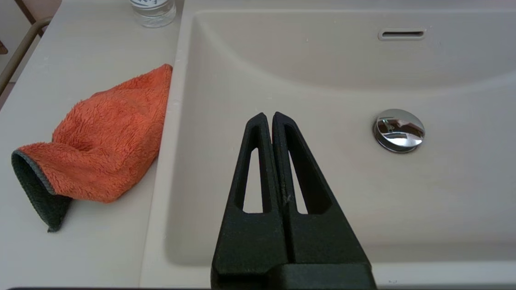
- Width of the chrome drain plug seen at 399,129 greater than 5 in?
- No.
- the beige counter seen at 41,86 or the orange-red towel seen at 104,137 nearer to camera
- The orange-red towel.
